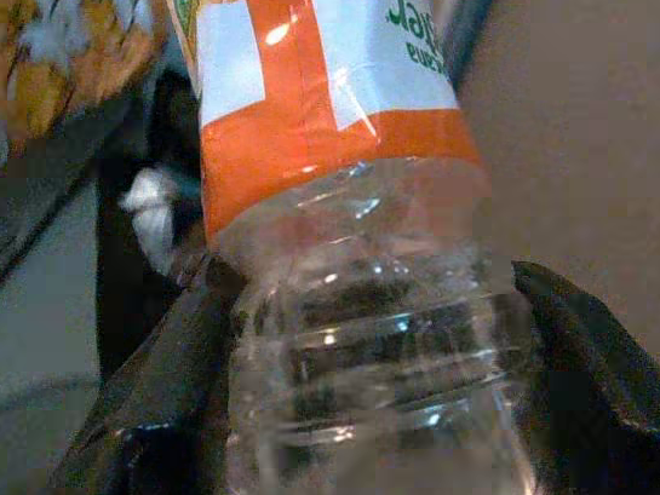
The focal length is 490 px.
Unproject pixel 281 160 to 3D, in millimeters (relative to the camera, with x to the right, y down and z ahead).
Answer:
(-8, -14, 79)

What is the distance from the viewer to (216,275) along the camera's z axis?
0.085 metres

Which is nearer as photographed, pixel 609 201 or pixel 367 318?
pixel 367 318

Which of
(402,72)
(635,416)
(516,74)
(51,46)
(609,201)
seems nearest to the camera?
(635,416)

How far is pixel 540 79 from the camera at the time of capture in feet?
1.258

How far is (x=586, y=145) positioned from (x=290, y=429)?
31.7 centimetres

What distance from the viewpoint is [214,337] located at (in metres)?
0.075

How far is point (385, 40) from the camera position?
3.27 inches

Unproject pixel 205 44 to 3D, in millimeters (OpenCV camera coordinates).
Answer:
(-24, -39, 91)

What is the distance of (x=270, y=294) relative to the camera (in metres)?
0.081

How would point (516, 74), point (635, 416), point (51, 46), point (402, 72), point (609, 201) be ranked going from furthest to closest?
point (51, 46)
point (516, 74)
point (609, 201)
point (402, 72)
point (635, 416)

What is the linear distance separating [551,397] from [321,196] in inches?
1.87

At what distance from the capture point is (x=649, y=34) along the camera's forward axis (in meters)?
0.278

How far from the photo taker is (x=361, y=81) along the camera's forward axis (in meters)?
0.079

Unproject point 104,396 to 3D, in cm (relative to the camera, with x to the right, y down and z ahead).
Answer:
(-3.1, 2.0, 6.8)

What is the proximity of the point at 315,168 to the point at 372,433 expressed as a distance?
4.0cm

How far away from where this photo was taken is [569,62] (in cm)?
34.8

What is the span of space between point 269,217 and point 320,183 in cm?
1.0

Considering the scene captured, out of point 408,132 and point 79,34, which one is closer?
point 408,132

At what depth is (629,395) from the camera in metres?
0.063

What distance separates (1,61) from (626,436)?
2.798 feet

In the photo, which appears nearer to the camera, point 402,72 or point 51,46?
point 402,72

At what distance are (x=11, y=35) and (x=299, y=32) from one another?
2.676 feet
